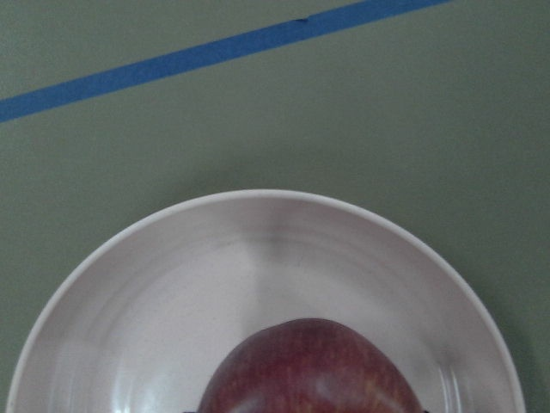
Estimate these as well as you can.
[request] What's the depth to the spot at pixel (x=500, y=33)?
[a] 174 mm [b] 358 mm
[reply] [a]
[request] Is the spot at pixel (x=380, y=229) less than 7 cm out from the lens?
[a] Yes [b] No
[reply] [b]
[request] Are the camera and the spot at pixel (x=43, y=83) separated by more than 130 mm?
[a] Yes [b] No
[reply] [a]
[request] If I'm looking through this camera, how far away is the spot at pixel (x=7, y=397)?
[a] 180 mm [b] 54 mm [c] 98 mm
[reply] [a]
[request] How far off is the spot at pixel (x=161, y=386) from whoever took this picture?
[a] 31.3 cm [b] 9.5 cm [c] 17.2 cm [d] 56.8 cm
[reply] [c]
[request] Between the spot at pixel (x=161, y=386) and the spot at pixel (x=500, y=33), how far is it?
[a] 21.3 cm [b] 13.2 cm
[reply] [a]
